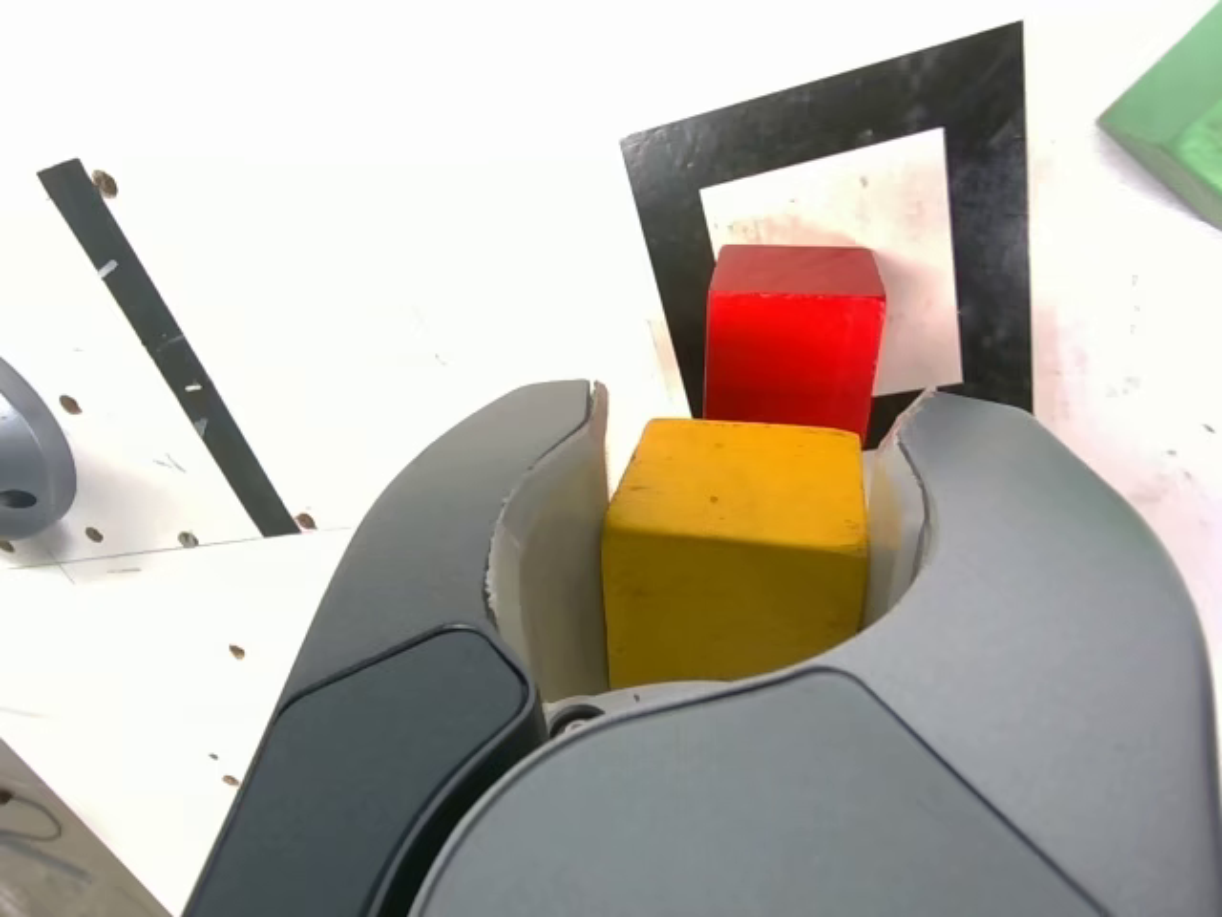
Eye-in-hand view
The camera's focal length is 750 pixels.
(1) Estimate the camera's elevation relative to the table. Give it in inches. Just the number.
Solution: 8.3
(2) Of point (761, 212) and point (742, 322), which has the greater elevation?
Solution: point (742, 322)
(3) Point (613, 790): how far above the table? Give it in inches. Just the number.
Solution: 6.9
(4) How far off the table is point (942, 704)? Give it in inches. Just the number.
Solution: 6.5
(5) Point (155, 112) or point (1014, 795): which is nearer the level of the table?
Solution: point (155, 112)
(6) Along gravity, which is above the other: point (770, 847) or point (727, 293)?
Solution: point (770, 847)
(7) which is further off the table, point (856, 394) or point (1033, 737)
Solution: point (1033, 737)
